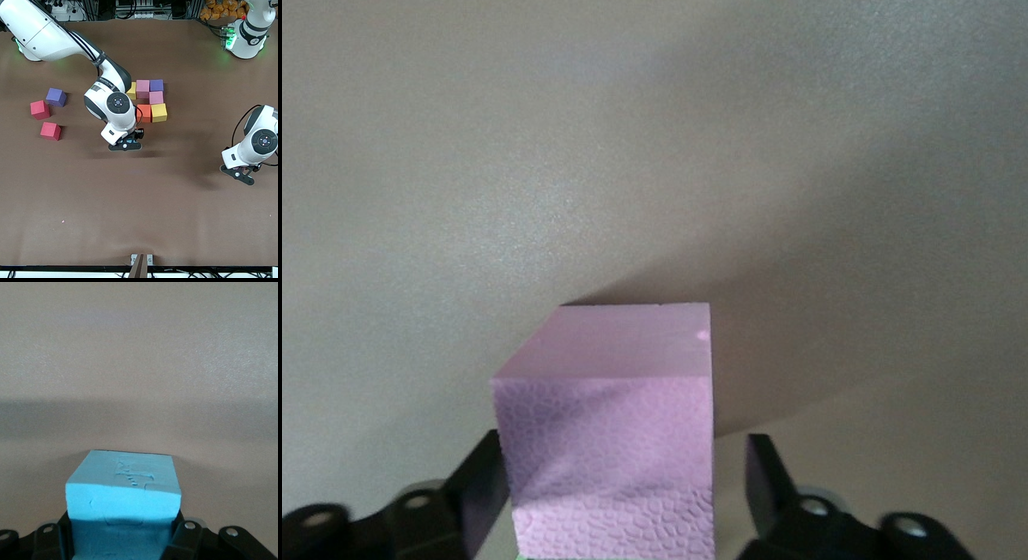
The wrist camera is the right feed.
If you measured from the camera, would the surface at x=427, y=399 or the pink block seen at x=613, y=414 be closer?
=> The pink block seen at x=613, y=414.
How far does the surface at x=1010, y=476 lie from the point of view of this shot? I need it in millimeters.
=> 184 millimeters.
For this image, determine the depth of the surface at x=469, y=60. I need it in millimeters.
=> 163 millimeters.
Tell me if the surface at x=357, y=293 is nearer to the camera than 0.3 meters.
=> Yes.
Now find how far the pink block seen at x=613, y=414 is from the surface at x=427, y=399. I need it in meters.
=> 0.119 meters.
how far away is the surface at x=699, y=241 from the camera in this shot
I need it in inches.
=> 6.8 inches.
